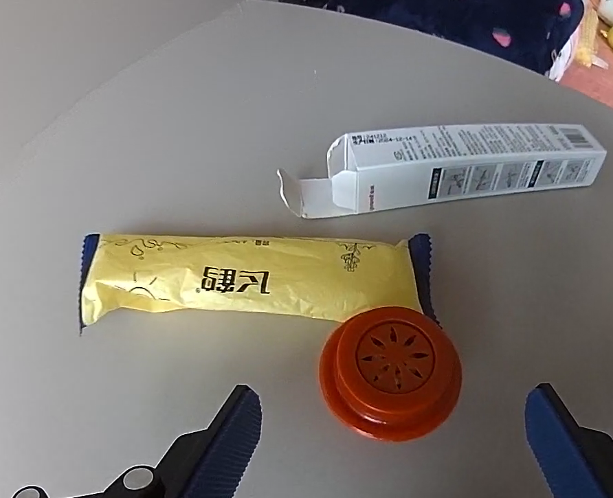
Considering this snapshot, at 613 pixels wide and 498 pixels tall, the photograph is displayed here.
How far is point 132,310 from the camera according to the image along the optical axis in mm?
171

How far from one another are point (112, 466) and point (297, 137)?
0.186m

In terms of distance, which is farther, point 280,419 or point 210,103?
point 210,103

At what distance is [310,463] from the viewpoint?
0.130m

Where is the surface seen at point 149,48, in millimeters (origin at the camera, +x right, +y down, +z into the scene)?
(-146, -177, 328)

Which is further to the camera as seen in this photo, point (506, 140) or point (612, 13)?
point (612, 13)

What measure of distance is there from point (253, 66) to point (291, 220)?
6.26 inches

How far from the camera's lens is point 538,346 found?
0.148m

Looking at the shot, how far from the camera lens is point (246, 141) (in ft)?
0.768

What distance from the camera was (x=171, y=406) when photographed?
14.5cm

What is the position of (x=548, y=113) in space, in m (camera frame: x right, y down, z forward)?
(0.160, -0.099, 0.247)

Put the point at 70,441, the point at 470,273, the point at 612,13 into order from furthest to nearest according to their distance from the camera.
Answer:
the point at 612,13
the point at 470,273
the point at 70,441

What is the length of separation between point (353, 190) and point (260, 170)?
57mm

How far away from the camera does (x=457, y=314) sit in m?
0.160

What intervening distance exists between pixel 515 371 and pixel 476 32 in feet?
1.250

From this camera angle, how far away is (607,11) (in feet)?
3.370

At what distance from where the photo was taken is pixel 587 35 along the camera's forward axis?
933 millimetres

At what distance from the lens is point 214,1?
1.180 ft

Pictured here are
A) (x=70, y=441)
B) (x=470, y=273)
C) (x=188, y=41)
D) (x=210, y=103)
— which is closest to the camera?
(x=70, y=441)

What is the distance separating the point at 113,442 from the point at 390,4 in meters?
0.473

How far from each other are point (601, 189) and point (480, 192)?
0.085m

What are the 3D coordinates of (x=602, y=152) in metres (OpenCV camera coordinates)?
(0.154, -0.057, 0.183)

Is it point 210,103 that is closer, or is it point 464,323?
point 464,323
